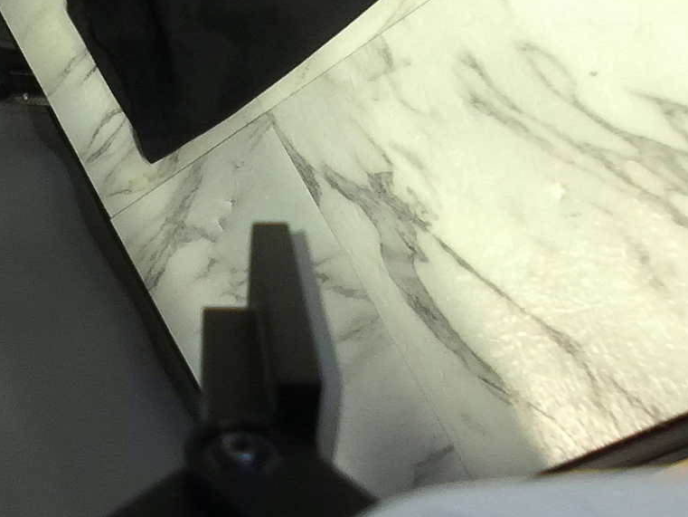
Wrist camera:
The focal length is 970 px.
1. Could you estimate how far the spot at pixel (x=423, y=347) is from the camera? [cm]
69.4
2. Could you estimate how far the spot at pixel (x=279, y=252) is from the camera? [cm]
13.0
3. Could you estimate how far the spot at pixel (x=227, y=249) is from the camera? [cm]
73.2
